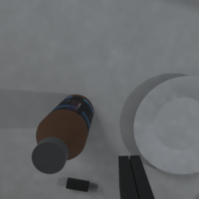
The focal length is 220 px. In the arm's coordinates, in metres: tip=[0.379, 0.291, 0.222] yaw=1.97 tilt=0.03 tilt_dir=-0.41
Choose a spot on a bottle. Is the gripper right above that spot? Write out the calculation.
Bottle: pixel (62, 134)
Where the gripper would land: (116, 94)
Gap right in the picture ≈ -0.056 m
Gap up in the picture ≈ -0.012 m
Picture right, in the arm's axes = (cos(yaw), sin(yaw)) = (cos(1.97), sin(1.97)) = (-0.389, 0.921)
Picture up, in the arm's axes = (-sin(yaw), cos(yaw)) = (-0.921, -0.389)
Move = gap right × picture right + gap up × picture up = -0.056 × (-0.389, 0.921) + (-0.012) × (-0.921, -0.389) = (0.033, -0.047) m
New position = tip + move = (0.379, 0.291) + (0.033, -0.047) = (0.412, 0.244) m
Distance to move = √(0.033² + (-0.047)²) = 0.057 m
Lined up (within 0.02 m)? 0.057 ≥ 0.02, so no
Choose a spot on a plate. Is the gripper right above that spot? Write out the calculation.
Plate: pixel (185, 124)
Where the gripper would land: (116, 94)
Gap right in the picture ≈ 0.107 m
Gap up in the picture ≈ -0.052 m
Picture right, in the arm's axes = (cos(yaw), sin(yaw)) = (cos(1.97), sin(1.97)) = (-0.389, 0.921)
Picture up, in the arm's axes = (-sin(yaw), cos(yaw)) = (-0.921, -0.389)
Move = gap right × picture right + gap up × picture up = 0.107 × (-0.389, 0.921) + (-0.052) × (-0.921, -0.389) = (0.006, 0.119) m
New position = tip + move = (0.379, 0.291) + (0.006, 0.119) = (0.385, 0.410) m
Distance to move = √(0.006² + 0.119²) = 0.119 m
Lined up (within 0.02 m)? 0.119 ≥ 0.02, so no
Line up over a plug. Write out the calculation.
Plug: pixel (81, 185)
Where the gripper would land: (116, 94)
Gap right in the picture ≈ -0.062 m
Gap up in the picture ≈ -0.147 m
Picture right, in the arm's axes = (cos(yaw), sin(yaw)) = (cos(1.97), sin(1.97)) = (-0.389, 0.921)
Picture up, in the arm's axes = (-sin(yaw), cos(yaw)) = (-0.921, -0.389)
Move = gap right × picture right + gap up × picture up = -0.062 × (-0.389, 0.921) + (-0.147) × (-0.921, -0.389) = (0.160, 0.000) m
New position = tip + move = (0.379, 0.291) + (0.160, 0.000) = (0.539, 0.291) m
Distance to move = √(0.160² + 0.000²) = 0.160 m
Lined up to begin with (within 0.02 m)? 0.160 ≥ 0.02, so no
